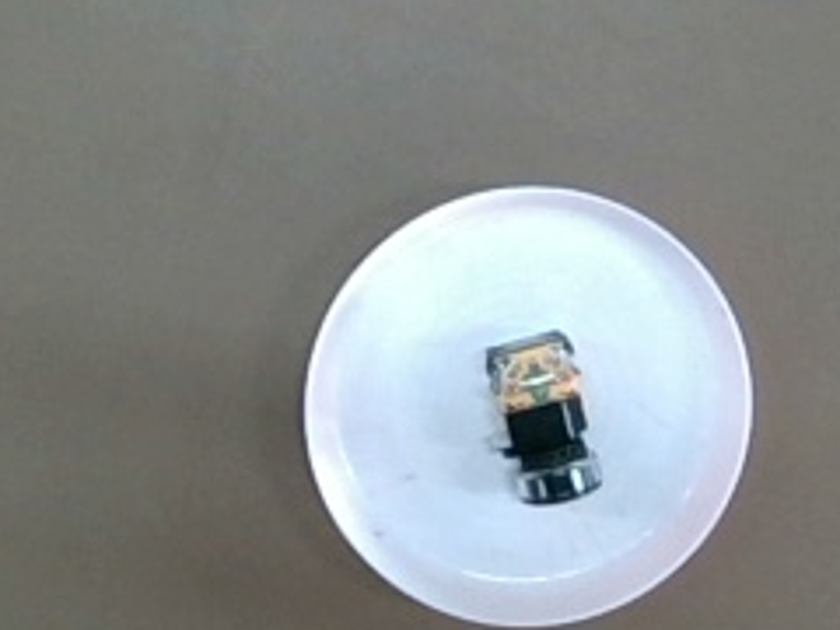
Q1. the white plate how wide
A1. 7 inches

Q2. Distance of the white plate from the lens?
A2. 22 inches

